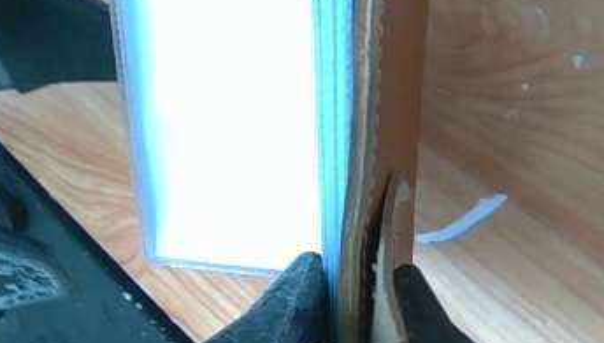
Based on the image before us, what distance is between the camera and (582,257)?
18.7cm

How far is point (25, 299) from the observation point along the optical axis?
18.2cm

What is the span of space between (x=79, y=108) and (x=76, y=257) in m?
0.07

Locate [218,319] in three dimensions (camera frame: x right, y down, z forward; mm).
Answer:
(-31, 57, 295)

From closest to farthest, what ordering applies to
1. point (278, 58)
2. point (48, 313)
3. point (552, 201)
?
point (278, 58) < point (552, 201) < point (48, 313)

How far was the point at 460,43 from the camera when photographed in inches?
8.04

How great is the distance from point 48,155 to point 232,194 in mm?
223

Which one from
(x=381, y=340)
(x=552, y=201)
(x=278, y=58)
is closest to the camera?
(x=381, y=340)

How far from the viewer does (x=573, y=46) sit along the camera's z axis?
183mm

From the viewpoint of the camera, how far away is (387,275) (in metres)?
0.12

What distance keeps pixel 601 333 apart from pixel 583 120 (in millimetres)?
54

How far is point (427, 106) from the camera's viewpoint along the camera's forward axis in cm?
21.4

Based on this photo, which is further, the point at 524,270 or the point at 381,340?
the point at 524,270

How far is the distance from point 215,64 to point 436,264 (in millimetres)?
92

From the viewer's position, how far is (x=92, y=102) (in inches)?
13.44

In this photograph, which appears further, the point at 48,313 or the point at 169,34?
the point at 48,313

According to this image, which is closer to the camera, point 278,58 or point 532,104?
point 278,58

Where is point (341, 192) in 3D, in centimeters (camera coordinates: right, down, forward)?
(0.7, 0.3, 12.4)

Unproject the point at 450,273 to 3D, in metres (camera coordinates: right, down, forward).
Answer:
(0.043, 0.030, 0.215)

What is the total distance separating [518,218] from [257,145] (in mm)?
76

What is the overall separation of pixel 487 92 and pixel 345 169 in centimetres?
9.2

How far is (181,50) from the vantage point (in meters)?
0.17

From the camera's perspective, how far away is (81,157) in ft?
1.16
